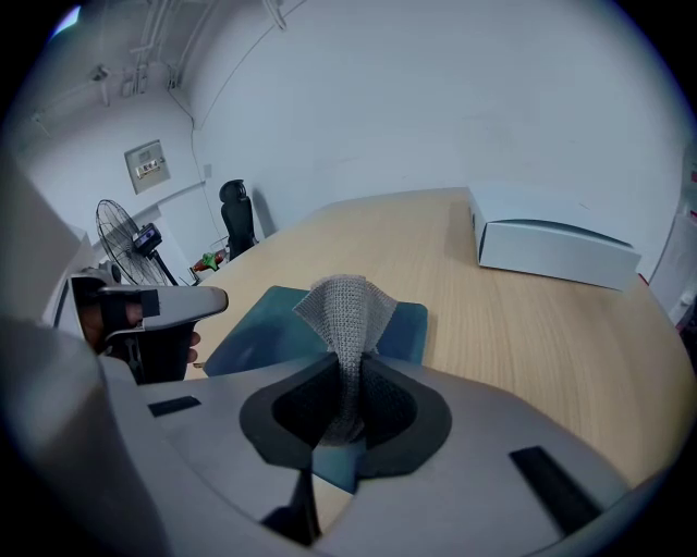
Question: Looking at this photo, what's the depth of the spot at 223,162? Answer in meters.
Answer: 1.252

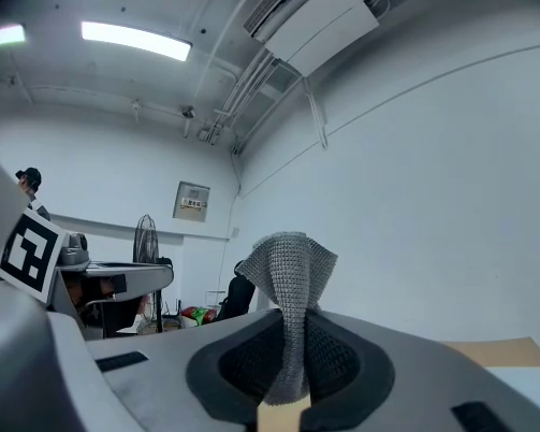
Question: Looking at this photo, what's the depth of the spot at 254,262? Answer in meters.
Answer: 0.106

